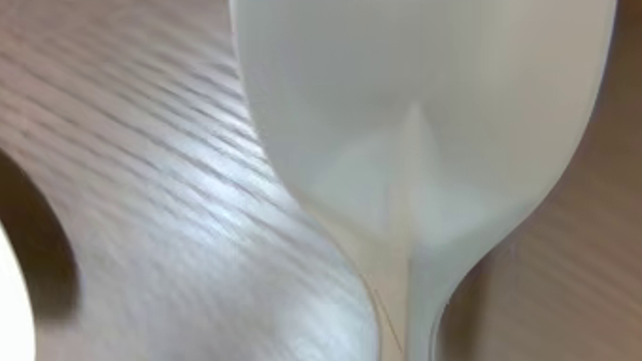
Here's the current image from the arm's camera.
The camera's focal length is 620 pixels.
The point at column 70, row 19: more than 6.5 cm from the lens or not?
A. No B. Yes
B. Yes
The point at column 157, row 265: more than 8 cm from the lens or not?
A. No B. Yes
B. Yes
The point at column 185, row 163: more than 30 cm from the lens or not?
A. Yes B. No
B. No
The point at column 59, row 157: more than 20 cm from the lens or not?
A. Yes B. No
B. No
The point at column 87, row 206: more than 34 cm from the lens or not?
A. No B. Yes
A. No
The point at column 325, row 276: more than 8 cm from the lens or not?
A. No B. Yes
B. Yes
